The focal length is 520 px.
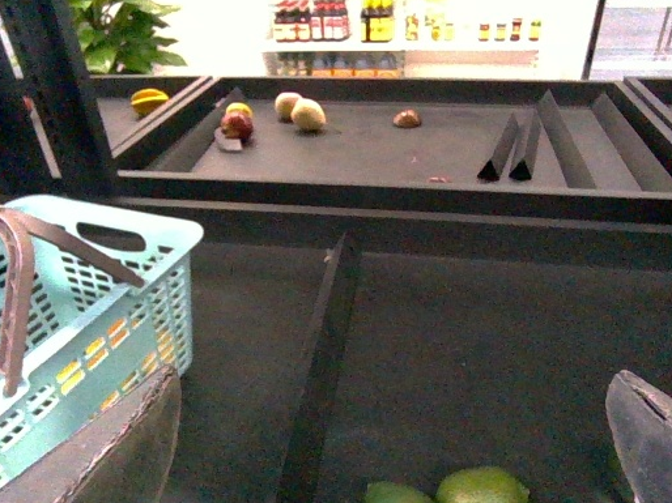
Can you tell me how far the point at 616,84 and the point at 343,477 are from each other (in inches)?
50.45

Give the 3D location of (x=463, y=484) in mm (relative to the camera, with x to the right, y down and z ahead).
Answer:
(118, 216, 470)

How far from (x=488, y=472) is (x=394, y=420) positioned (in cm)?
13.7

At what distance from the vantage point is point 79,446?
0.07 meters

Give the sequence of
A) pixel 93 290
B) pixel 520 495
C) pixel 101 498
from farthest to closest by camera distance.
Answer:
pixel 93 290 > pixel 520 495 > pixel 101 498

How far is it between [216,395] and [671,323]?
2.038ft

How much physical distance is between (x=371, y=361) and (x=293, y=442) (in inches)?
8.29

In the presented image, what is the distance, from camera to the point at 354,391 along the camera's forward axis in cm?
63.5

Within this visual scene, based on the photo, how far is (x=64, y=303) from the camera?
677mm

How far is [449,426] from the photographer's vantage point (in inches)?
22.80

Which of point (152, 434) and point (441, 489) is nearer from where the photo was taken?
point (152, 434)

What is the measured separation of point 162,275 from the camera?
1.751 feet

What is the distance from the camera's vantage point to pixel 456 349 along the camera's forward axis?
0.69 meters

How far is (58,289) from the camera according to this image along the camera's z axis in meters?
0.67

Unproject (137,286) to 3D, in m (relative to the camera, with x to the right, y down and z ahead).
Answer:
(-0.189, 0.034, 0.502)

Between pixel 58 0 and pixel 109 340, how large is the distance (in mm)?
600

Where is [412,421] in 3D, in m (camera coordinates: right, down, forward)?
(0.088, 0.195, 0.589)

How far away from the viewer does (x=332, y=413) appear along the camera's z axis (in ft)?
1.99

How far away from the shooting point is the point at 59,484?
2.66 inches

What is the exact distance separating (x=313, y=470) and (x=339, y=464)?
1.37 inches

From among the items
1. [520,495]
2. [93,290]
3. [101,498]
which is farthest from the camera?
[93,290]

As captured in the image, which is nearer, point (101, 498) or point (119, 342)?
point (101, 498)

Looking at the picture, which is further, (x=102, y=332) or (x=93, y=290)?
(x=93, y=290)
